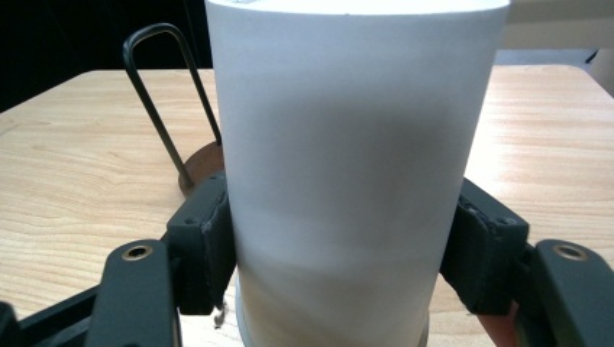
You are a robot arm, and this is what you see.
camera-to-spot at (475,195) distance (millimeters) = 80
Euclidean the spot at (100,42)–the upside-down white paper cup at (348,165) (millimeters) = 1593
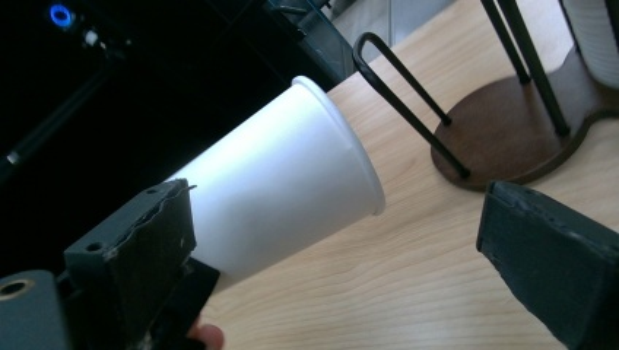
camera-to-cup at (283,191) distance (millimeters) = 122
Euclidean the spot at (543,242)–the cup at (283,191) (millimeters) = 81
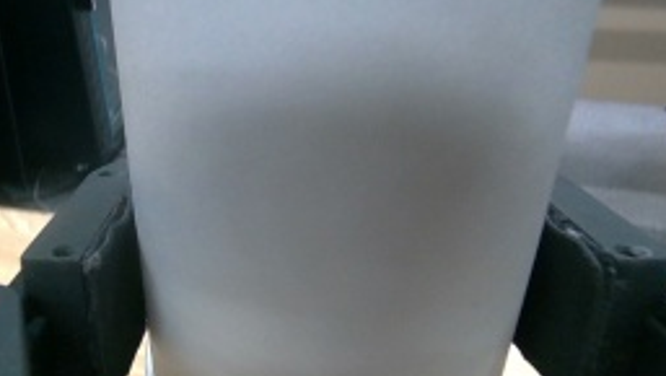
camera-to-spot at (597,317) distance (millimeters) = 72
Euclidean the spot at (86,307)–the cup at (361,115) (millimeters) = 41
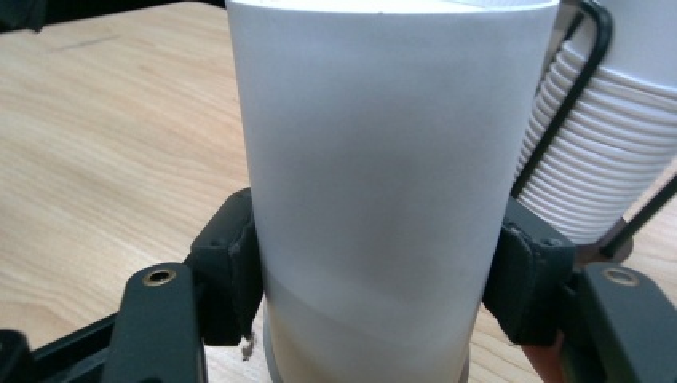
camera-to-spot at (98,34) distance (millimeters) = 411
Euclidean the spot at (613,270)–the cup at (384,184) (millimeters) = 49
